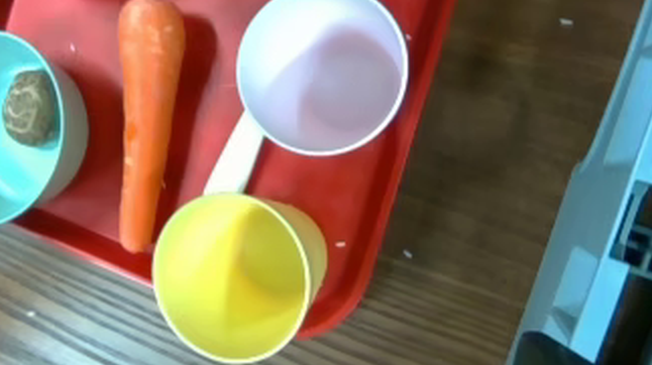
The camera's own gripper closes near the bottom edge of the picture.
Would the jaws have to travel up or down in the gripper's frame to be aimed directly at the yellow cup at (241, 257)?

It's down in the gripper's frame.

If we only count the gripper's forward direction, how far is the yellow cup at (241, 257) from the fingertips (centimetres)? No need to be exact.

I'd say 23 cm.

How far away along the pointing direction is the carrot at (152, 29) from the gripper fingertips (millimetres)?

Roughly 284 mm.

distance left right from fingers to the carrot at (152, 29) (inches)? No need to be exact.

Maybe 2 in left.

